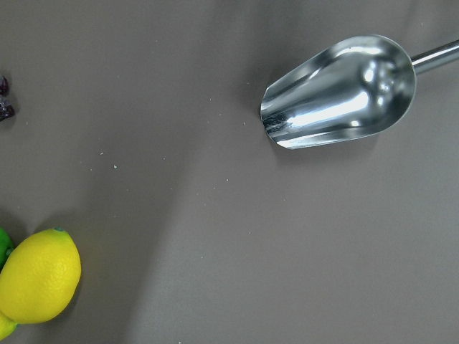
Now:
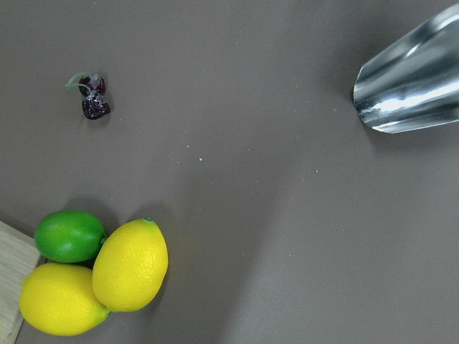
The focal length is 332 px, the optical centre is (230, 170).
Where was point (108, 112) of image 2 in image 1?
[12, 115]
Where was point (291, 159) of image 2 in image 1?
[204, 168]
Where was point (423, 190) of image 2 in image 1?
[316, 197]
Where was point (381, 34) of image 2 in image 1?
[286, 56]
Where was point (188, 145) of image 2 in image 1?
[102, 153]
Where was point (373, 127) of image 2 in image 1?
[276, 141]
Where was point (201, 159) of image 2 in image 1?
[115, 166]
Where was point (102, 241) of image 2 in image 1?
[8, 253]
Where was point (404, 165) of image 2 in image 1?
[301, 176]
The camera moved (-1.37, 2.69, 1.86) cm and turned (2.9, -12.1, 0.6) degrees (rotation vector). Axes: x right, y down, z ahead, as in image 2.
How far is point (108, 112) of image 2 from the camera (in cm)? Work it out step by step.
Match in image 1: (12, 115)
Lens distortion: small
With the camera's turn undone = (12, 115) rotated by (-2.9, 12.1, -0.6) degrees = (102, 139)
Parallax in y = 139 - 112 = 27 px
Pixels from centre = 139 - 170 = -31 px
Depth = (focal length * move down - pixels from centre * move ahead) / parallax = (332 * 2.69 - (-31) * 1.86) / 27 = (893.08 - (-57.66)) / 27 = 950.74 / 27 = 35.2 cm
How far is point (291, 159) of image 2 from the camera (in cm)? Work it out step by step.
Match in image 1: (204, 168)
Lens distortion: small
With the camera's turn undone = (204, 168) rotated by (-2.9, 12.1, -0.6) degrees = (275, 185)
Parallax in y = 185 - 159 = 26 px
Pixels from centre = 185 - 170 = 15 px
Depth = (focal length * move down - pixels from centre * move ahead) / parallax = (332 * 2.69 - 15 * 1.86) / 26 = (893.08 - 27.9) / 26 = 865.18 / 26 = 33.3 cm
